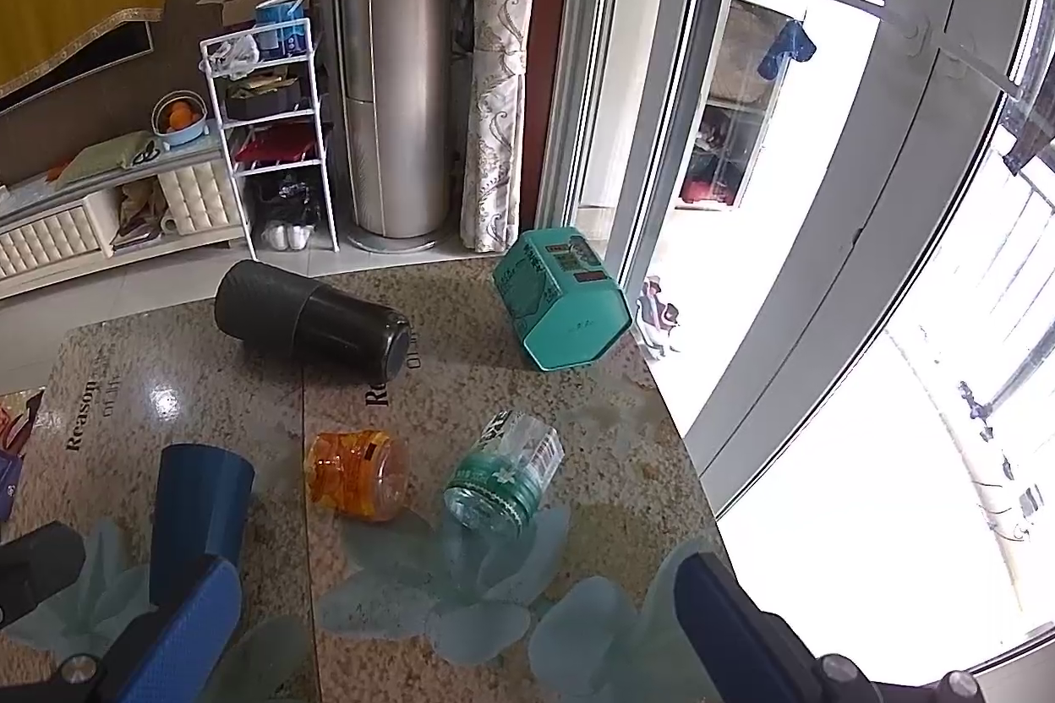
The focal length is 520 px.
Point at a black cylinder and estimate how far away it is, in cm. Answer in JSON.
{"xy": [278, 311], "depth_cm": 42.5}
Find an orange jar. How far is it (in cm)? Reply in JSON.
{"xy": [353, 471], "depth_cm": 34.4}
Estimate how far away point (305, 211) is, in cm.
168.7
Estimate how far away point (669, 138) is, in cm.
89.8
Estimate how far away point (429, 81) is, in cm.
135.5
